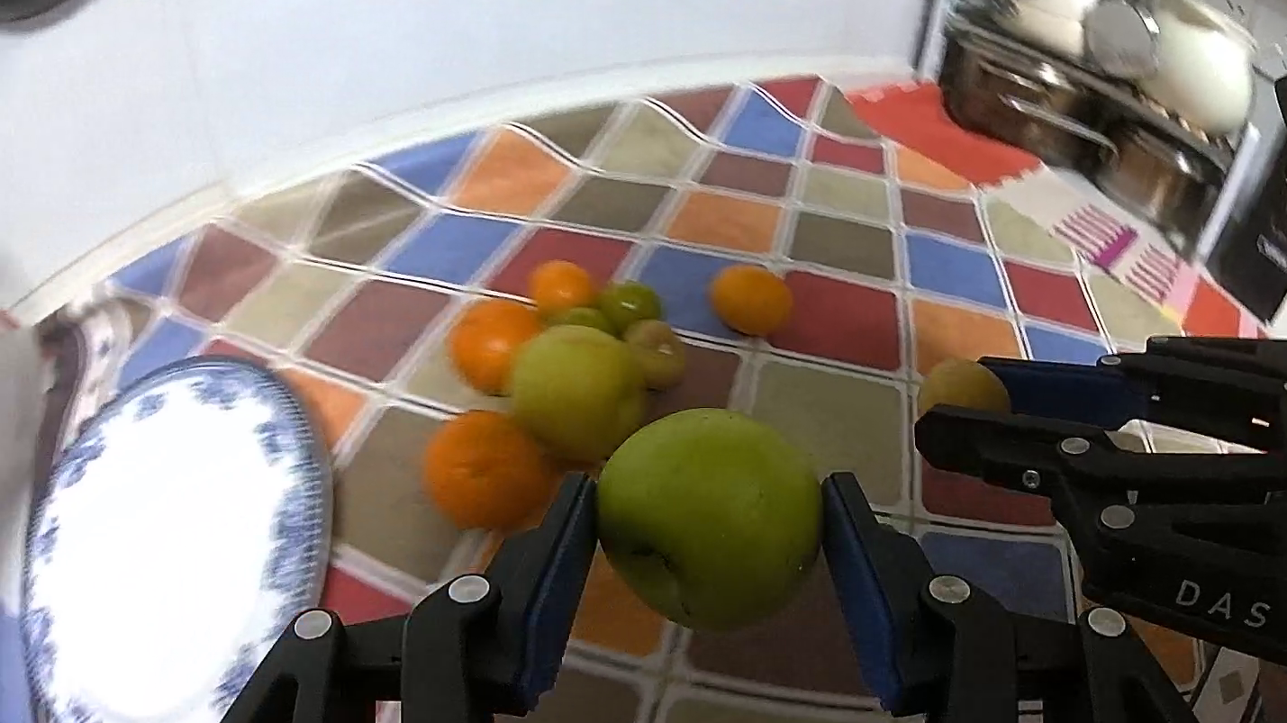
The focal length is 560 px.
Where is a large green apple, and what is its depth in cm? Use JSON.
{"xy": [706, 501], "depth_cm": 9.9}
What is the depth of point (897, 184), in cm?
41.9
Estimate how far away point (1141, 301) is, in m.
0.314
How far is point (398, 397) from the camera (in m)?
0.220
